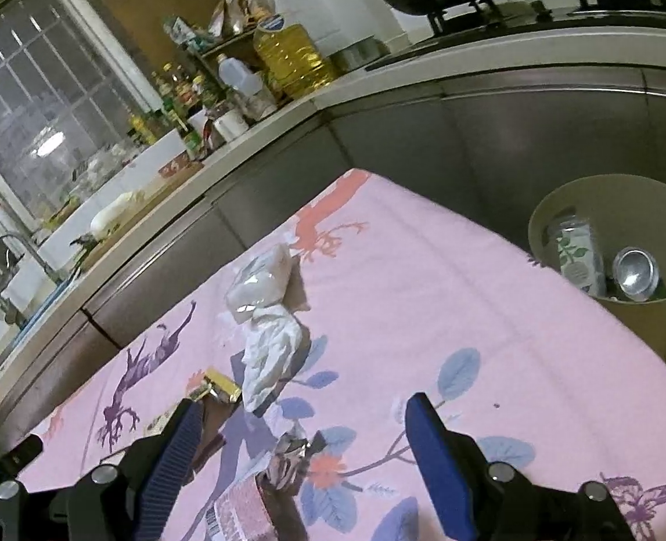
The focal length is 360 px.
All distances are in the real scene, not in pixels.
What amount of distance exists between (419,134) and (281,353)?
0.57 metres

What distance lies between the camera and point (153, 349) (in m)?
0.47

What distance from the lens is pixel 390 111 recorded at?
0.70 metres

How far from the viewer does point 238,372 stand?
1.079 ft

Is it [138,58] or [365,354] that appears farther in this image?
[138,58]

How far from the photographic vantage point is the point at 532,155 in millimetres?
504

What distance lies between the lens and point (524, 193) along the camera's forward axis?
1.868 ft

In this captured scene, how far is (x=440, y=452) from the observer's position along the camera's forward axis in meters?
0.08

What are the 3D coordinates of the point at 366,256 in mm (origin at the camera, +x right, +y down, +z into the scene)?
(35, -14, 368)

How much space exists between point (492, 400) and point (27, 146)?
1651mm

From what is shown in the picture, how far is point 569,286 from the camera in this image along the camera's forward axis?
0.21m

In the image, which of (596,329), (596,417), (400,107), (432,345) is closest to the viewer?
(596,417)

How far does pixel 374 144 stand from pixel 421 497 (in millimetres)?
772

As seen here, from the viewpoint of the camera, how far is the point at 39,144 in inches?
40.11

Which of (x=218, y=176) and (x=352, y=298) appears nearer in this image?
(x=352, y=298)

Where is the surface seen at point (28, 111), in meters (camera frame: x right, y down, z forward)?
(-1.218, -0.723, 0.966)

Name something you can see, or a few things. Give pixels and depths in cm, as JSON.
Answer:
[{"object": "red-and-white wrapper", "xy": [244, 523], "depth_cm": 17.0}, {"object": "oil jug", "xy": [291, 52], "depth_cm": 95.0}, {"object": "white pack", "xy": [262, 278], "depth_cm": 34.3}, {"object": "yellow wrapper", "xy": [216, 387], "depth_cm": 30.8}]

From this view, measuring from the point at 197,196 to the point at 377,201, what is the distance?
47.0 centimetres
